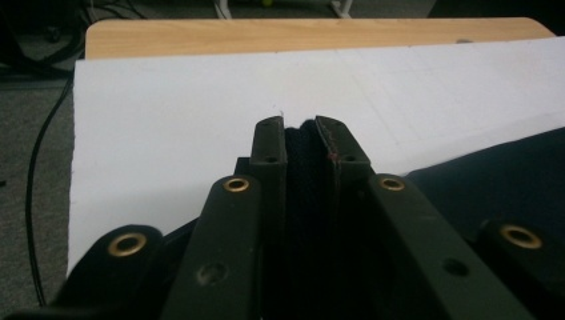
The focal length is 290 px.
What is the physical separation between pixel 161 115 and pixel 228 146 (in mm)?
66

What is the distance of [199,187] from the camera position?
0.224m

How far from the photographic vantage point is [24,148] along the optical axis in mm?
966

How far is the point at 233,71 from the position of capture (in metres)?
0.304

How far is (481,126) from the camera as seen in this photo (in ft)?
1.090

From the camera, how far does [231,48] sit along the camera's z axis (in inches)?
13.99

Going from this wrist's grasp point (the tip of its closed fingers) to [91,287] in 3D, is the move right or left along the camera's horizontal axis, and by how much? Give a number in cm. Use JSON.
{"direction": "left", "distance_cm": 3.9}

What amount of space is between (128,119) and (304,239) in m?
0.218

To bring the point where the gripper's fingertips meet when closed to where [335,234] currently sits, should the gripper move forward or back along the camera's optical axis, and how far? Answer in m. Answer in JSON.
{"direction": "back", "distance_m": 0.020}

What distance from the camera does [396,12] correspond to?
1.969 meters

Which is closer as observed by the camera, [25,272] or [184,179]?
[184,179]

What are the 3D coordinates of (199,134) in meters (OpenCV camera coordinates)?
(-0.072, -0.023, 0.251)

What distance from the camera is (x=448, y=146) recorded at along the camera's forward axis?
11.90 inches

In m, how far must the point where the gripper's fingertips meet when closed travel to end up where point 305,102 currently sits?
0.199

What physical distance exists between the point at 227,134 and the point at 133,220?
10.2cm

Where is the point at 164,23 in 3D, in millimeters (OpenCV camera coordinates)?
(-148, -172, 360)

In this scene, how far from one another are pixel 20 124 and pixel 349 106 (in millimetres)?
1222

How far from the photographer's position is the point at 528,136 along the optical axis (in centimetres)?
31.9

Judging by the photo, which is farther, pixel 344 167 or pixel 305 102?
pixel 305 102

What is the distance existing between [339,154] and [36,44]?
1615 mm

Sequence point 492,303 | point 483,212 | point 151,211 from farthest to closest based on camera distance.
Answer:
point 483,212
point 151,211
point 492,303

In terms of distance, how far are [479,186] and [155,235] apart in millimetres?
291

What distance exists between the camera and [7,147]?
955 millimetres

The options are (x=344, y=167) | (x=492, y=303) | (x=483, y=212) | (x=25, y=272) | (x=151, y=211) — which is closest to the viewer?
(x=492, y=303)

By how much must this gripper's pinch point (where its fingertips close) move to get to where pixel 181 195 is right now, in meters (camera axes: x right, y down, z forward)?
(-0.081, 0.031, 0.110)

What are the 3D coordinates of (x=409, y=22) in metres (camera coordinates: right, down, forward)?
(0.215, -0.234, 0.485)

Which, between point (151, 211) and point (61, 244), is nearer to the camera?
point (151, 211)
